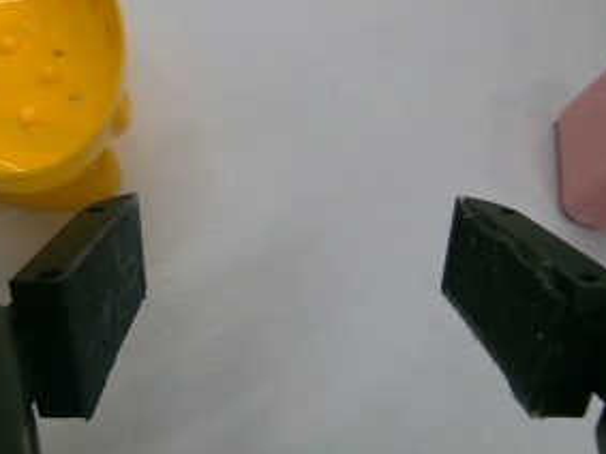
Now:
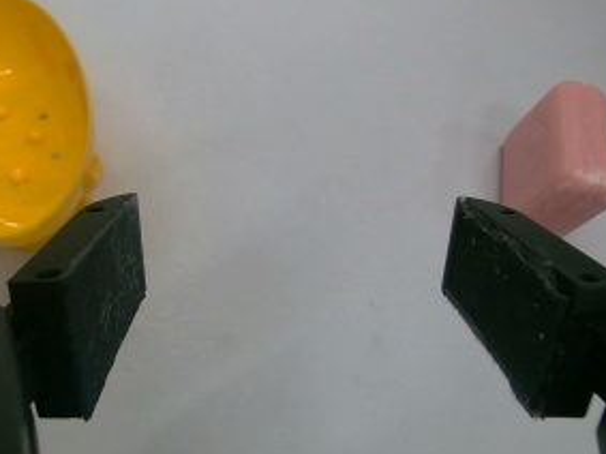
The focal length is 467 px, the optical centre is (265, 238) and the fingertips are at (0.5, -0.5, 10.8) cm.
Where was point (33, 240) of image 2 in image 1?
[43, 189]
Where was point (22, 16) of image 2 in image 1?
out of view
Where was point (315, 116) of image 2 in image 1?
[356, 83]
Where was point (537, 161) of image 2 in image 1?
out of view
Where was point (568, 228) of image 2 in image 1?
out of view
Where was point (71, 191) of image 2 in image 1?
[91, 139]
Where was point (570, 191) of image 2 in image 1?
out of view
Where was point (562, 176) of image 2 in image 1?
out of view
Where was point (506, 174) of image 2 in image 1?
[566, 150]
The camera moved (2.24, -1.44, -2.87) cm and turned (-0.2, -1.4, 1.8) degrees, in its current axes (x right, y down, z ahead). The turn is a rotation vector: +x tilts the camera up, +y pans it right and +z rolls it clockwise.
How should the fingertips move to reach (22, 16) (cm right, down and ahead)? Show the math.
Match in image 1: out of view, so can't triangulate
Depth ≈ 19.8 cm
Right of the camera = (x − centre x) × depth / focal length = (22 − 265) × 19.8 / 467 = -10.3 cm
Down from the camera = (y − centre y) × depth / focal length = (16 − 238) × 19.8 / 467 = -9.4 cm
Offset = (right, down, depth) − fingertips = (-10.3, -9.4, 19.8) − (0.5, -0.5, 10.8) = (-10.8, -8.9, 9.0) cm
Between the fingers? no
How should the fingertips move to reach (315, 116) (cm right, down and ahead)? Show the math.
Match in image 1: (356, 83)
Lens distortion: small
Without the rotation = (356, 83) rotated by (0.2, 1.4, -1.8) degrees = (363, 77)
Disparity in x = 363 − 315 = 48 px
Pixels from centre = 363 − 265 = 98 px
Depth = (focal length × move right − pixels from centre × move ahead) / disparity = (467 × 2.24 − 98 × (-2.87)) / 48 = (1046.08 − (-281.26)) / 48 = 1327.34 / 48 = 27.7 cm
Right of the camera = (x − centre x) × depth / focal length = (315 − 265) × 27.7 / 467 = 3.0 cm
Down from the camera = (y − centre y) × depth / focal length = (116 − 238) × 27.7 / 467 = -7.2 cm
Offset = (right, down, depth) − fingertips = (3.0, -7.2, 27.7) − (0.5, -0.5, 10.8) = (2.5, -6.7, 16.9) cm
Between the fingers? no
